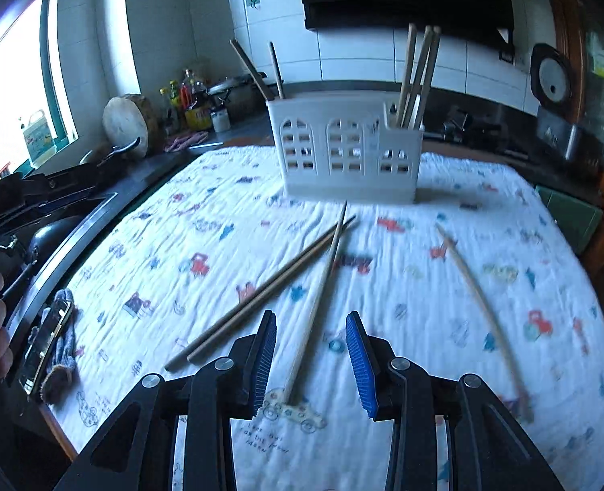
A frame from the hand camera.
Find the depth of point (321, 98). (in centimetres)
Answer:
About 25.0 centimetres.
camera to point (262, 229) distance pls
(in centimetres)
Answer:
About 30.8 centimetres.
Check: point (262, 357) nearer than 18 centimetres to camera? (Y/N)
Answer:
Y.
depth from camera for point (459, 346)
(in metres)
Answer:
About 0.160 metres.
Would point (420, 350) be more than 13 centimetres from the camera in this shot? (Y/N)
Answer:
Y.
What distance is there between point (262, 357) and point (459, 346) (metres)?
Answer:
About 0.166 metres.
